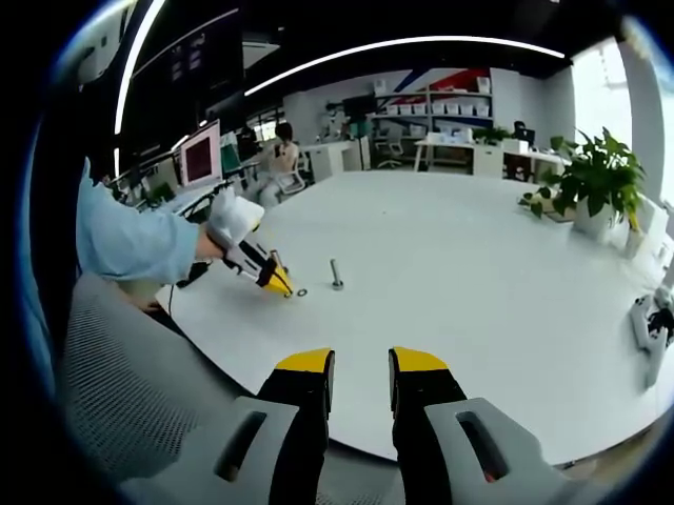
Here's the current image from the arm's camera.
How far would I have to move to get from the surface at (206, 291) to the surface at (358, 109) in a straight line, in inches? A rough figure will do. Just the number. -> 189
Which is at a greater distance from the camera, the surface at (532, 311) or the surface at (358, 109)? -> surface at (358, 109)
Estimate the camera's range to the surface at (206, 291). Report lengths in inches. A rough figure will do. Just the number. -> 17
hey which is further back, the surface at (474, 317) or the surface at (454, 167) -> surface at (454, 167)
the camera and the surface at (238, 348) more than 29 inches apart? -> No
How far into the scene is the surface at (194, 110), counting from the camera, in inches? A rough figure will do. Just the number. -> 130
